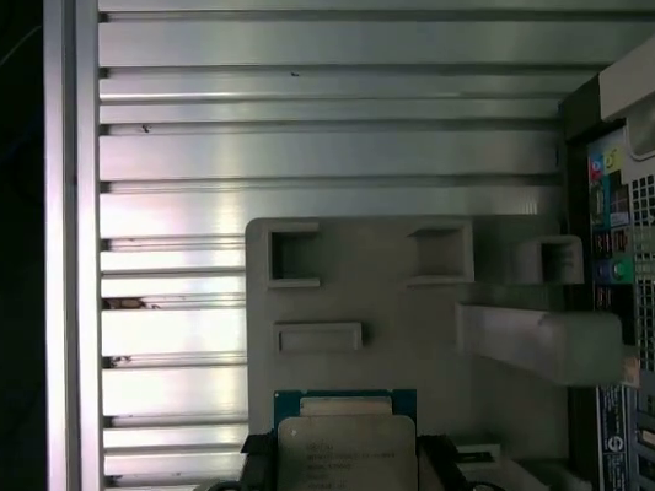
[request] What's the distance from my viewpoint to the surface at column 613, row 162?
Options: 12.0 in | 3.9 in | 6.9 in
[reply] 12.0 in
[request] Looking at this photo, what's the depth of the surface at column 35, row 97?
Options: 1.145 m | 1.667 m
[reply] 1.145 m
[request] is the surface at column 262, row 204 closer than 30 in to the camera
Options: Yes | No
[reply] Yes
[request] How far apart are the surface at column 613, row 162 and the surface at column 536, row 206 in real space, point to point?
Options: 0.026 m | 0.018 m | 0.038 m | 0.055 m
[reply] 0.055 m
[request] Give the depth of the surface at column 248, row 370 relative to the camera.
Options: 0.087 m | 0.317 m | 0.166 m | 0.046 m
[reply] 0.317 m
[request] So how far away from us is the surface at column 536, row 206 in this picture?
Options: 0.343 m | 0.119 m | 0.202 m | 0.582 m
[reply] 0.343 m
